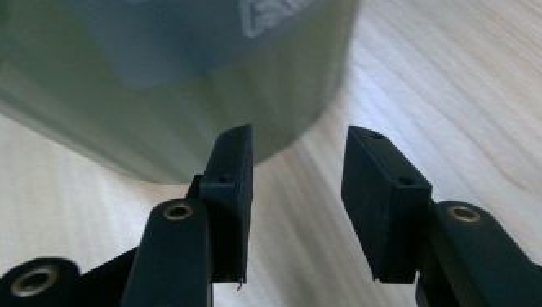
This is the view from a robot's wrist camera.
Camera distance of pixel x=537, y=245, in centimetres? It's roughly 13.4 centimetres from the lens.
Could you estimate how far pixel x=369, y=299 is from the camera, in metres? Roughly 0.133 metres.
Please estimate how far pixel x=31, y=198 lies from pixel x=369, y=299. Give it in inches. Best guess: 6.3 inches.
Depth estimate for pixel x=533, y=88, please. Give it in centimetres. 16.0 centimetres.
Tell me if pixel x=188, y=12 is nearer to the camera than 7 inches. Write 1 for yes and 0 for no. 1
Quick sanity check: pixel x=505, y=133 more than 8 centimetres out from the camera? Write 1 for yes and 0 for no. 1
